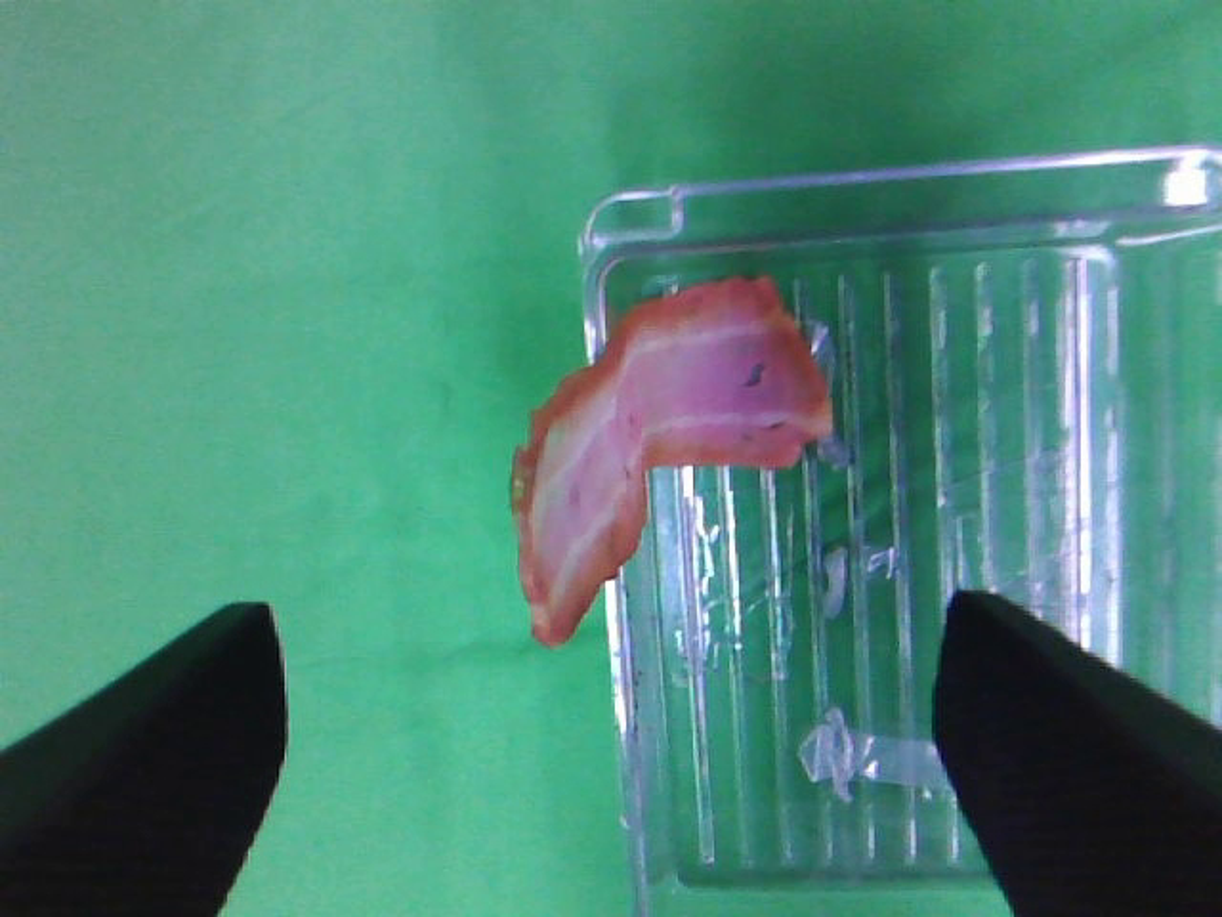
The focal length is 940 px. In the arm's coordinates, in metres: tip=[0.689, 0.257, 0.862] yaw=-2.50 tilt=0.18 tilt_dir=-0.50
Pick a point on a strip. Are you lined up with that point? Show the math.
Strip: pixel (707, 377)
Going straight down, the gripper lands at: (626, 502)
Gap right in the picture ≈ 0.019 m
Gap up in the picture ≈ 0.018 m
Picture right, in the arm's axes = (cos(yaw), sin(yaw)) = (cos(-2.50), sin(-2.50)) = (-0.801, -0.598)
Picture up, in the arm's axes = (-sin(yaw), cos(yaw)) = (0.598, -0.801)
Move = gap right × picture right + gap up × picture up = 0.019 × (-0.801, -0.598) + 0.018 × (0.598, -0.801) = (-0.004, -0.026) m
Goal = tip + move = (0.689, 0.257) + (-0.004, -0.026) = (0.685, 0.231) m
Distance to move = √((-0.004)² + (-0.026)²) = 0.026 m
Lined up (within 0.02 m)? 0.026 ≥ 0.02, so no
